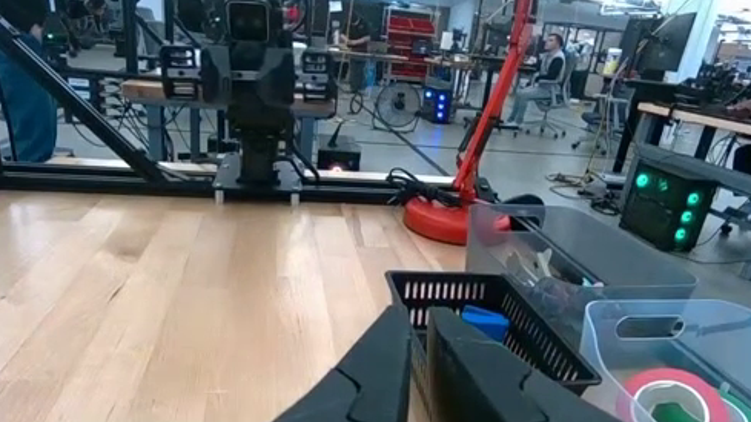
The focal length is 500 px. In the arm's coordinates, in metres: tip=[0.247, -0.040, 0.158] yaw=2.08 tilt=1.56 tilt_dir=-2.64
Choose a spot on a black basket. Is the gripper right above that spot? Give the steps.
Black basket: pixel (426, 290)
Where the gripper would land: below the picture
Offset right in the picture ≈ 0.047 m
Offset up in the picture ≈ 0.294 m
Picture right, in the arm's axes = (cos(yaw), sin(yaw)) = (cos(2.08), sin(2.08)) = (-0.487, 0.873)
Picture up, in the arm's axes = (-sin(yaw), cos(yaw)) = (-0.873, -0.487)
Move = offset right * picture right + offset up * picture up = 0.047 * (-0.487, 0.873) + 0.294 * (-0.873, -0.487) = (-0.280, -0.102) m
Target = tip + move = (0.247, -0.040) + (-0.280, -0.102) = (-0.033, -0.142) m
Length of the move = sqrt((-0.280)^2 + (-0.102)^2) = 0.298 m
Lined up (within 0.02 m)? 0.298 >= 0.02, so no
